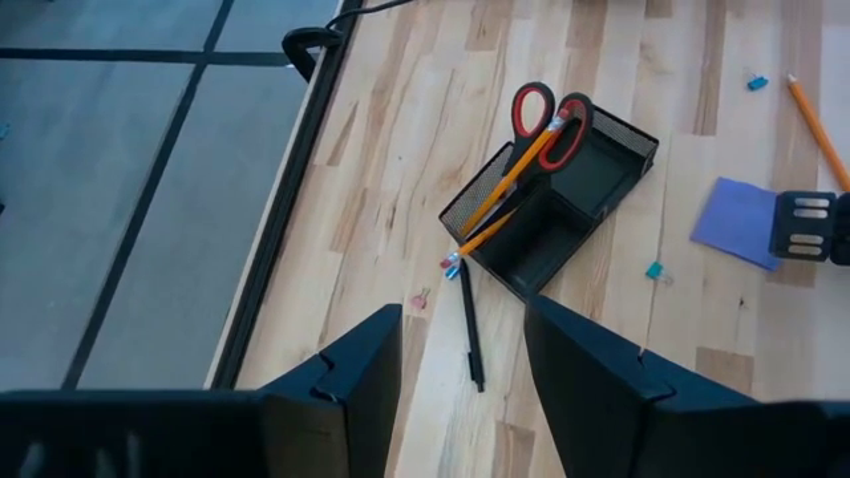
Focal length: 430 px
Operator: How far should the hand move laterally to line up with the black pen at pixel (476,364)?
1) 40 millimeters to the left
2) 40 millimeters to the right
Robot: 2) 40 millimeters to the right
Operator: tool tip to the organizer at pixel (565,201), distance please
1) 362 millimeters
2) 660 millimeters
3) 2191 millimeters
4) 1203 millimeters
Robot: 1) 362 millimeters
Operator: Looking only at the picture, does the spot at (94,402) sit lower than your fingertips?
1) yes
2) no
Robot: 1) yes
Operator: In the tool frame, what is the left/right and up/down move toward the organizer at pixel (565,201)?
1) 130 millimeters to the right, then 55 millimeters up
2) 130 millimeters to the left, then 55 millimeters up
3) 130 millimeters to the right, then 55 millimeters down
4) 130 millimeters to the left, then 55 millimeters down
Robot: 3) 130 millimeters to the right, then 55 millimeters down
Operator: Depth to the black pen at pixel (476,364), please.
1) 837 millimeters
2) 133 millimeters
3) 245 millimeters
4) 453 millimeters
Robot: 4) 453 millimeters
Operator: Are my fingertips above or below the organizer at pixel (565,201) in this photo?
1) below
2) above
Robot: 1) below
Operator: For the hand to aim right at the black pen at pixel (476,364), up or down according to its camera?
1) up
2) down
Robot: 2) down
